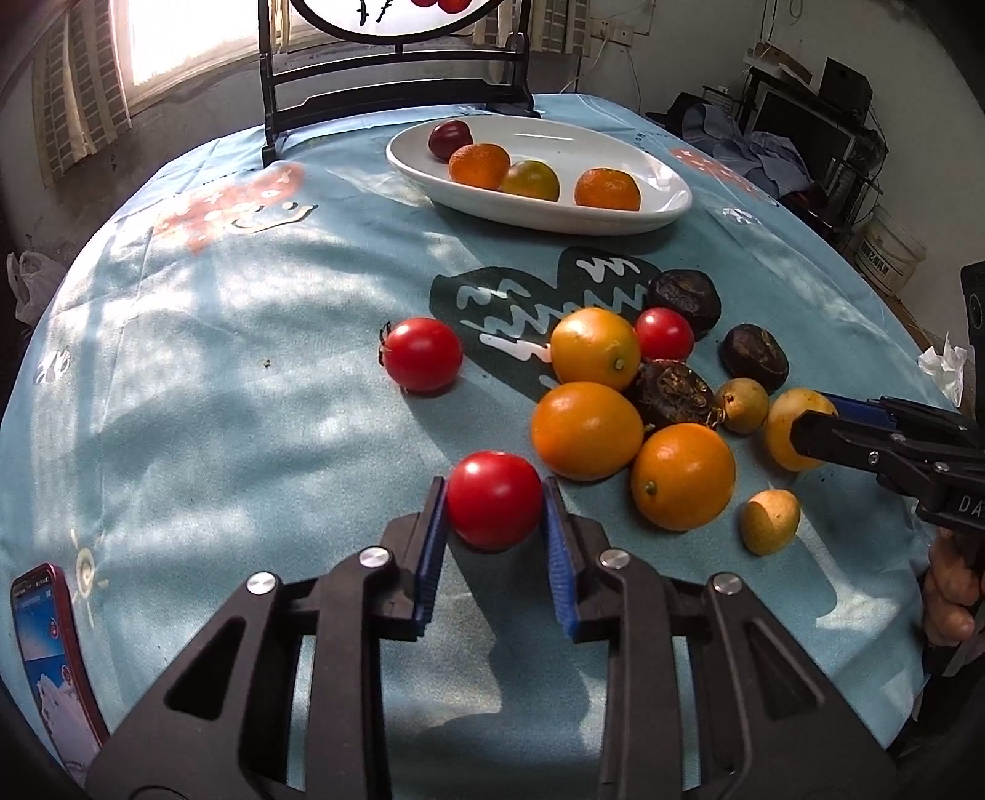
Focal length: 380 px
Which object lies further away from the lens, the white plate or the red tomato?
the white plate

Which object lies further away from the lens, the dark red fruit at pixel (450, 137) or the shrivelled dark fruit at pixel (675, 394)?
the dark red fruit

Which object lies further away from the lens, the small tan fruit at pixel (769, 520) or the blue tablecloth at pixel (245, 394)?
the blue tablecloth

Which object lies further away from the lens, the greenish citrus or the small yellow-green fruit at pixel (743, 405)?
the greenish citrus

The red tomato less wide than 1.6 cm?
no

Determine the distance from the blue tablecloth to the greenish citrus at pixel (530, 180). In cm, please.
20.2 cm

